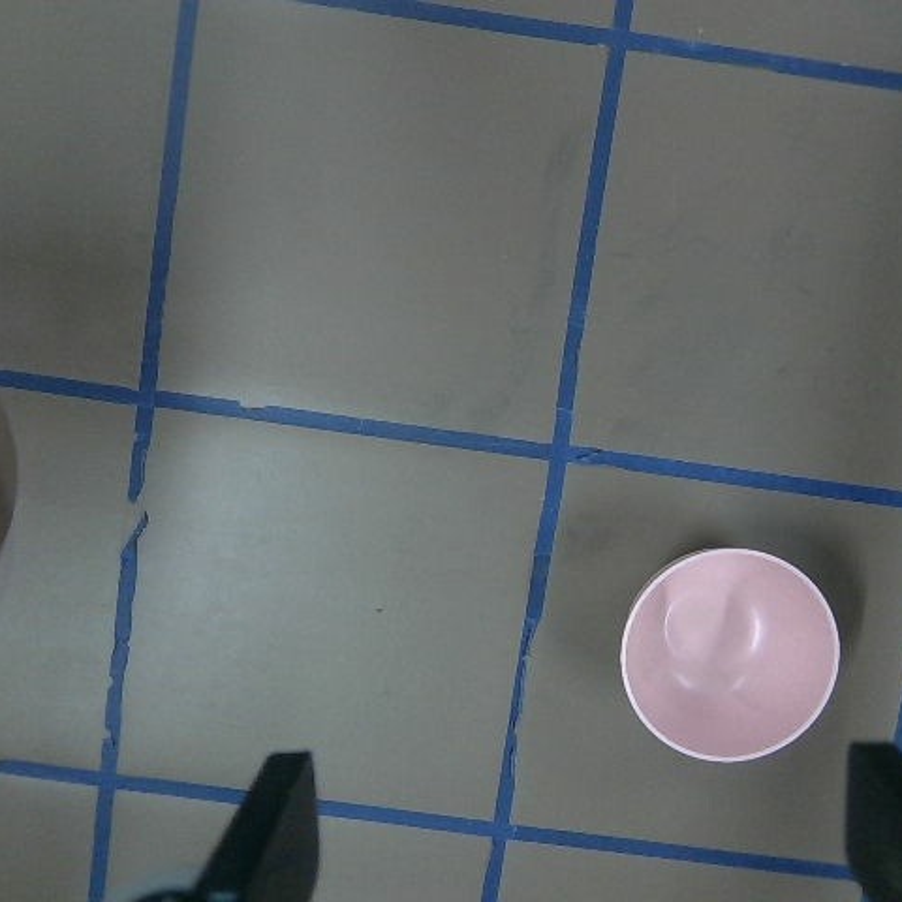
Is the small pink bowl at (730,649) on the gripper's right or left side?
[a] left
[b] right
[b] right
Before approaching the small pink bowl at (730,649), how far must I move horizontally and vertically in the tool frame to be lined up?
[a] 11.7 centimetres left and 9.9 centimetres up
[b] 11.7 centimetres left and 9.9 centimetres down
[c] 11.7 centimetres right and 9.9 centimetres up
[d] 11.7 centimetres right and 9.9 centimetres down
[d] 11.7 centimetres right and 9.9 centimetres down
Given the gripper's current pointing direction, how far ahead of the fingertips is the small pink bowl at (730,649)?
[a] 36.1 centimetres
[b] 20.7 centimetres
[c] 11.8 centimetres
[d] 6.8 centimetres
[a] 36.1 centimetres
